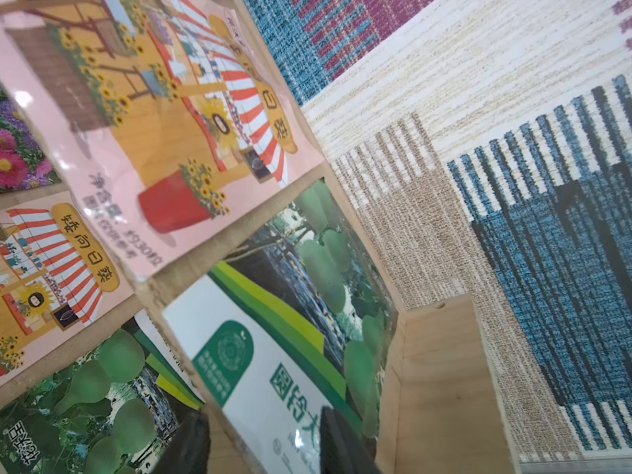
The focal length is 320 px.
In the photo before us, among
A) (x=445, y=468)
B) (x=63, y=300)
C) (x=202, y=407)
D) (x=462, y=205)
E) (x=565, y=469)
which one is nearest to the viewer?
(x=445, y=468)

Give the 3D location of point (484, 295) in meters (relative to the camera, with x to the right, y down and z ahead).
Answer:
(0.203, 0.069, 0.438)

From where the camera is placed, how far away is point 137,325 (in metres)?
0.293

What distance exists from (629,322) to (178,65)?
0.502 m

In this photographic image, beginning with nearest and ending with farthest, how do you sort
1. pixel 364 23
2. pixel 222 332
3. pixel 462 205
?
pixel 222 332 < pixel 364 23 < pixel 462 205

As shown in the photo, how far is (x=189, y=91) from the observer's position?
0.136 m

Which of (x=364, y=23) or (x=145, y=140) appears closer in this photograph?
(x=145, y=140)

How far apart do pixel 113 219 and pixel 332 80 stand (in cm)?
36.1

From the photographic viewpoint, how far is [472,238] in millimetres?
416

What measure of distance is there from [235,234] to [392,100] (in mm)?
316

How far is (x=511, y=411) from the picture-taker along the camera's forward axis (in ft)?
1.588

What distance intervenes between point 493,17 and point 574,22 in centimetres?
6.3

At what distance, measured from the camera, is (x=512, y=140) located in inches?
14.57

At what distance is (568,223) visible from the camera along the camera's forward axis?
0.385 m

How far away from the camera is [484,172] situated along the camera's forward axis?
38.7 cm

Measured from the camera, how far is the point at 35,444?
0.195 m

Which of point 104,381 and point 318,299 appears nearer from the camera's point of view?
point 318,299

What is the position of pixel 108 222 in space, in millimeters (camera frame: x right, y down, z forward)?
(-57, -4, 81)

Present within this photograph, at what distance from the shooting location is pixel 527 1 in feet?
1.074

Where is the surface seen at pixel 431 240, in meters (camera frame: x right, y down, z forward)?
(0.139, 0.005, 0.431)

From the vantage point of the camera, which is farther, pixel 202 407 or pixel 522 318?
pixel 522 318

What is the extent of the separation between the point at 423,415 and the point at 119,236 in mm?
184

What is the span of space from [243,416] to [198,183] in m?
0.077
